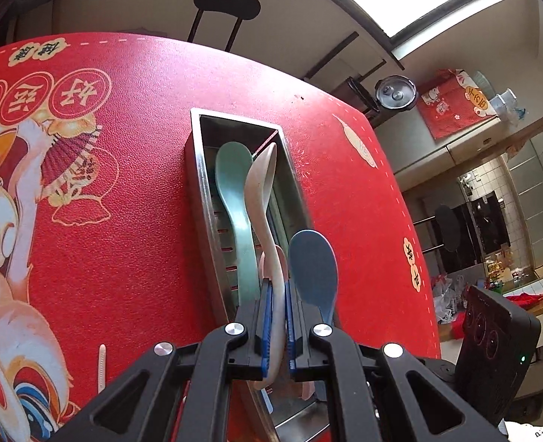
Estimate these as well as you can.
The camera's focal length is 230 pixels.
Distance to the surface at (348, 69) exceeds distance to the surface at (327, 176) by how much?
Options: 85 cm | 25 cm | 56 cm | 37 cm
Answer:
85 cm
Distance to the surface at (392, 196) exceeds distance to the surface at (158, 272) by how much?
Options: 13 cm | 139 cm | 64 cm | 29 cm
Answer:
29 cm
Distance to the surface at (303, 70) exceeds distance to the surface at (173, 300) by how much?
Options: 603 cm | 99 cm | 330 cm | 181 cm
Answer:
99 cm
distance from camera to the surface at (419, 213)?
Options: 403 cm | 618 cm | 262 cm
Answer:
262 cm
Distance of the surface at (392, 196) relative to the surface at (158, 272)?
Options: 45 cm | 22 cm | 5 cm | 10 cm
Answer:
45 cm
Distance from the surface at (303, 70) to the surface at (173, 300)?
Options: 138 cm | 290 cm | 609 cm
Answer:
138 cm
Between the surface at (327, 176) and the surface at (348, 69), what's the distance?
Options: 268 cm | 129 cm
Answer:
129 cm
